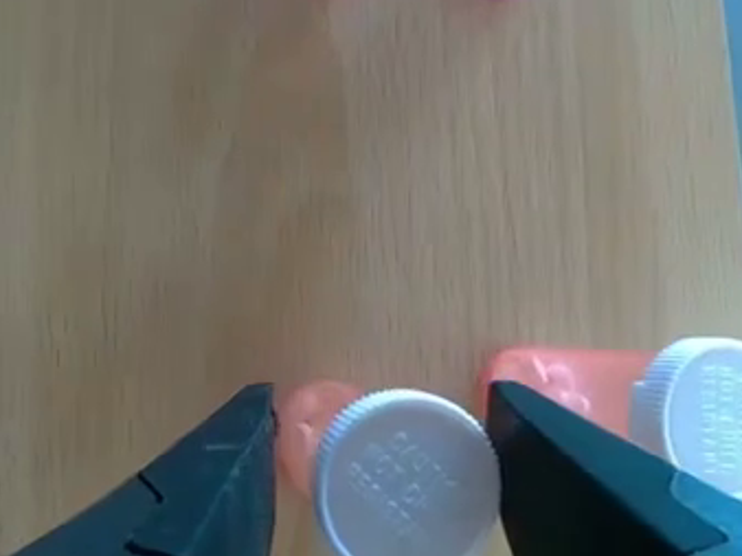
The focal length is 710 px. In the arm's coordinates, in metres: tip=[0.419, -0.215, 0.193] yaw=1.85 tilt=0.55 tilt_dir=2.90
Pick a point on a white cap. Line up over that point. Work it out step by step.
White cap: at (407, 486)
Where the gripper would land: (395, 408)
Error right in the picture ≈ -0.003 m
Error up in the picture ≈ -0.011 m
Picture right, in the arm's axes = (cos(yaw), sin(yaw)) = (cos(1.85), sin(1.85)) = (-0.276, 0.961)
Picture up, in the arm's axes = (-sin(yaw), cos(yaw)) = (-0.961, -0.276)
Move = error right × picture right + error up × picture up = -0.003 × (-0.276, 0.961) + (-0.011) × (-0.961, -0.276) = (0.011, 0.000) m
Goal = tip + move = (0.419, -0.215) + (0.011, 0.000) = (0.430, -0.215) m
Distance to move = √(0.011² + 0.000²) = 0.011 m
Lined up before the move (within 0.02 m)? 0.011 < 0.02, so yes
